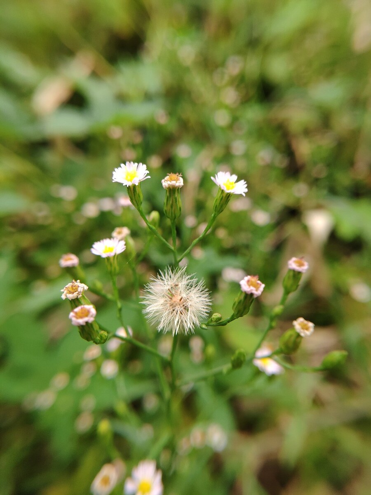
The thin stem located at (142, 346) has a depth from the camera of 8.2 cm.
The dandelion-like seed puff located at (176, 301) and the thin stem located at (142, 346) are 1.2 cm apart.
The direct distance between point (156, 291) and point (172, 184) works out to 2.2 cm.
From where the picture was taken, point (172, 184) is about 8.0 cm away.
